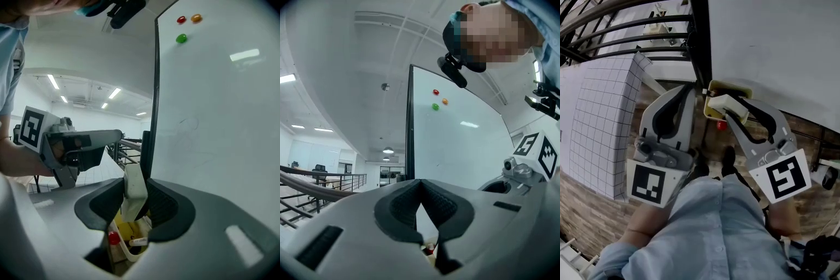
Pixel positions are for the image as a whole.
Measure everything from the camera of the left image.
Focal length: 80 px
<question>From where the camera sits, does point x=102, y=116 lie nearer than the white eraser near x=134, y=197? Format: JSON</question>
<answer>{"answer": false}</answer>
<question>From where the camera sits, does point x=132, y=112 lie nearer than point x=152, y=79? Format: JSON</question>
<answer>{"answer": false}</answer>
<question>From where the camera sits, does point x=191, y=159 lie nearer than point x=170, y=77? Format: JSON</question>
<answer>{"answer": true}</answer>
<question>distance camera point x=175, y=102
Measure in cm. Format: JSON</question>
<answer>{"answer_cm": 14.8}</answer>
